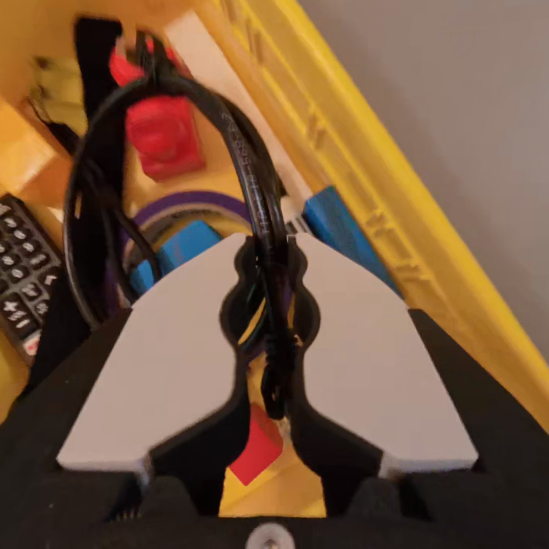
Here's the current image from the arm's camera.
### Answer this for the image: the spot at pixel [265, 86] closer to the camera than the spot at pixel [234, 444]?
No.

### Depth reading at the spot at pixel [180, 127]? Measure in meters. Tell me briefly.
0.204 meters.

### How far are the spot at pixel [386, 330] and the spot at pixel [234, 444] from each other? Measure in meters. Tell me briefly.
About 0.039 meters.

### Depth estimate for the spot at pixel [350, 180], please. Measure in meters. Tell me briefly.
It's about 0.168 meters away.

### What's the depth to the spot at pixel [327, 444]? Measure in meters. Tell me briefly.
0.070 meters or so.

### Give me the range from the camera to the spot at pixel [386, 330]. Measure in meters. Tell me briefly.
Roughly 0.088 meters from the viewpoint.

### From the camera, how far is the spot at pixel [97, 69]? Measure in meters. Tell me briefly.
Maybe 0.213 meters.

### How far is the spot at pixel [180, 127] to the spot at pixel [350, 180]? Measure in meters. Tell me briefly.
approx 0.093 meters

